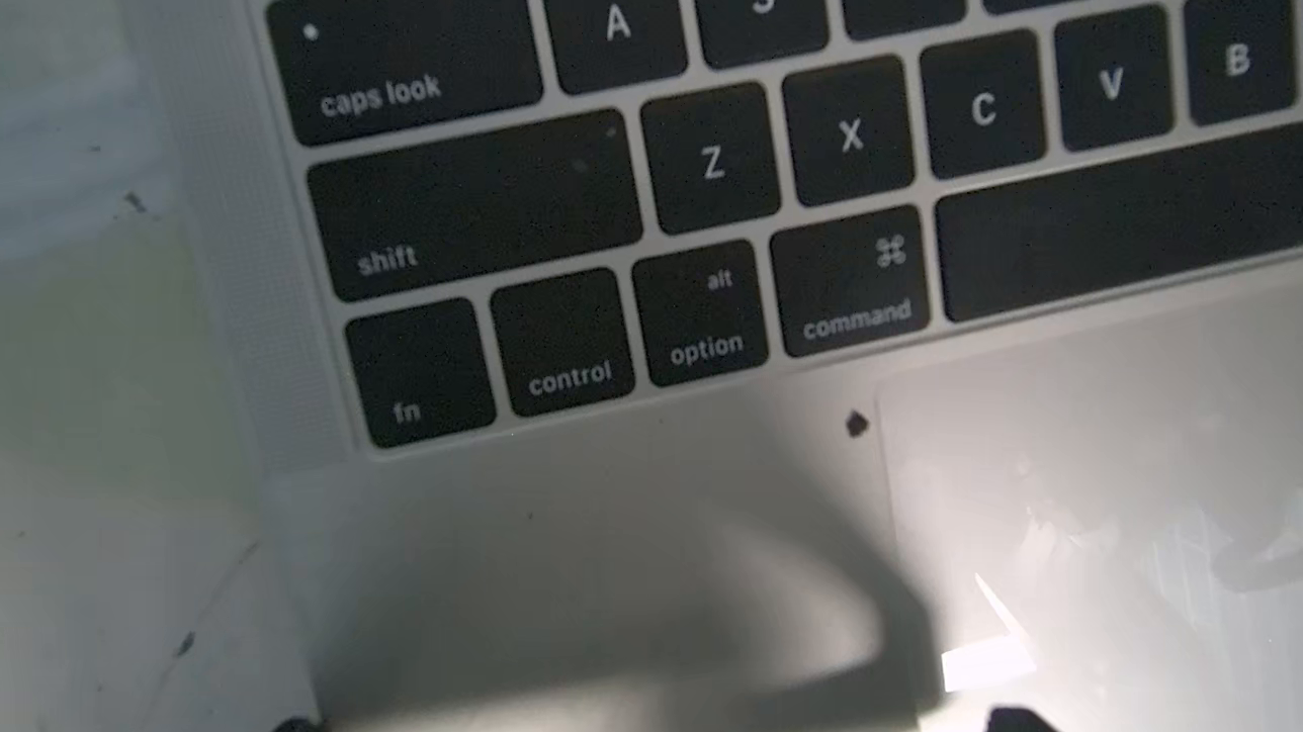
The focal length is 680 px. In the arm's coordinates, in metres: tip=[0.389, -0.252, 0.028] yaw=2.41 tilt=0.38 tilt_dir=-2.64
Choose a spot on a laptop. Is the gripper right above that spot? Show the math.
Laptop: pixel (656, 528)
Going straight down, the gripper lands at: (653, 694)
Gap right in the picture ≈ 0.000 m
Gap up in the picture ≈ 0.024 m
Picture right, in the arm's axes = (cos(yaw), sin(yaw)) = (cos(2.41), sin(2.41)) = (-0.744, 0.668)
Picture up, in the arm's axes = (-sin(yaw), cos(yaw)) = (-0.668, -0.744)
Move = gap right × picture right + gap up × picture up = 0.000 × (-0.744, 0.668) + 0.024 × (-0.668, -0.744) = (-0.016, -0.018) m
Target = tip + move = (0.389, -0.252) + (-0.016, -0.018) = (0.373, -0.270) m
Length of the move = √((-0.016)² + (-0.018)²) = 0.024 m
Lined up (within 0.02 m)? 0.024 ≥ 0.02, so no
